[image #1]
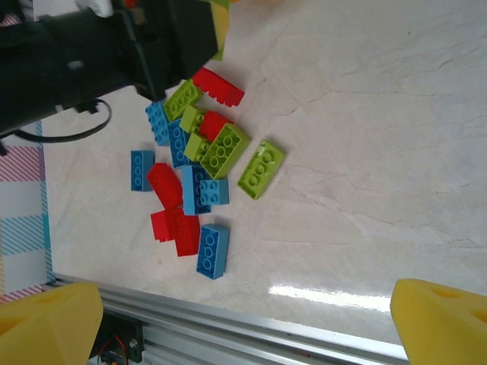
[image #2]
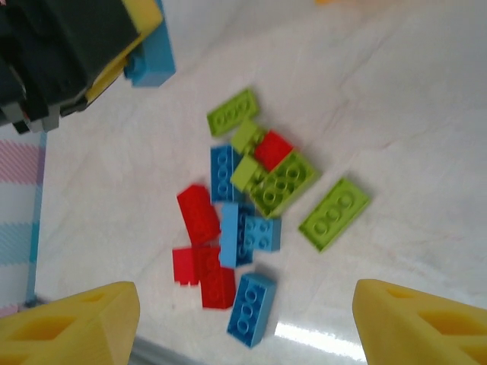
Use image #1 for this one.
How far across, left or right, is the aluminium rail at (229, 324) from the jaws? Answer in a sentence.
The left/right displacement of the aluminium rail at (229, 324) relative to the tool tip is 1.7 cm left.
